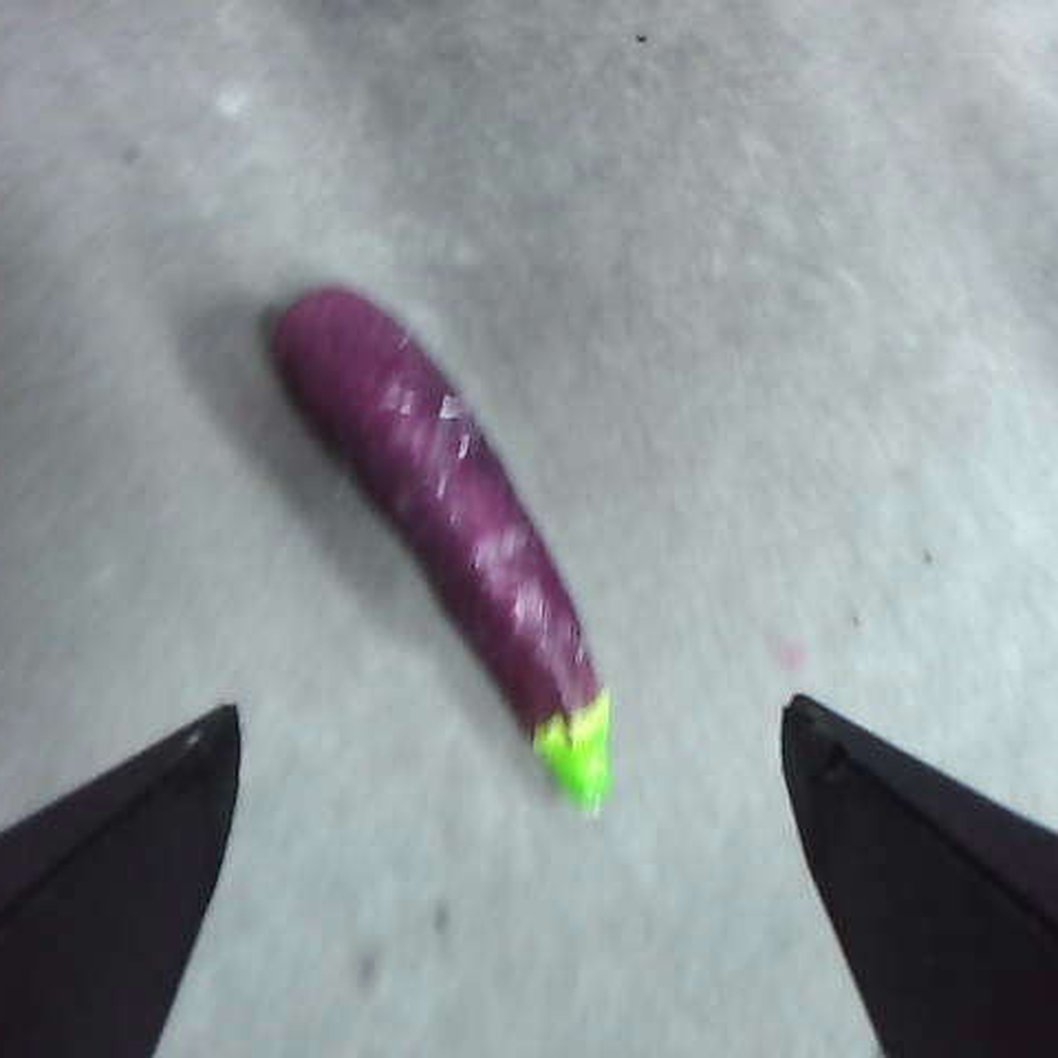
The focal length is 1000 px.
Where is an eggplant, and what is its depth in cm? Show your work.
Position in the image: (437, 532)
Endpoints: (302, 294), (607, 731)
Span in pixels = √((607 − 302)² + (731 − 294)²) = 533 px
Physical span ≈ 15.9 cm
Depth = focal length × physical span ÷ span in pixels = 1000 × 15.9 ÷ 533 = 29.8 cm
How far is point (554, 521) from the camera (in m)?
0.34
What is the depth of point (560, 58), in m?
0.41
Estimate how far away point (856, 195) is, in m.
0.47
